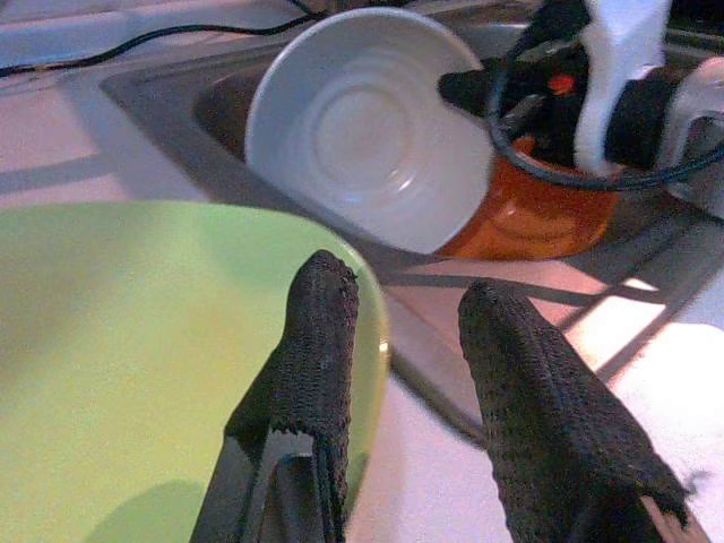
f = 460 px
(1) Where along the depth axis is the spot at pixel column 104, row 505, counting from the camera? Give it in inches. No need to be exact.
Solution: Approx. 5 inches
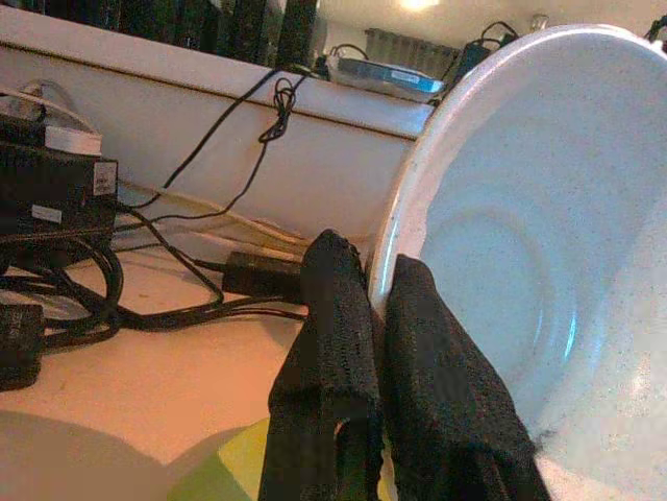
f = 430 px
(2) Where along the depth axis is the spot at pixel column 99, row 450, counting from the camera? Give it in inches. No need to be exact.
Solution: Approx. 9 inches
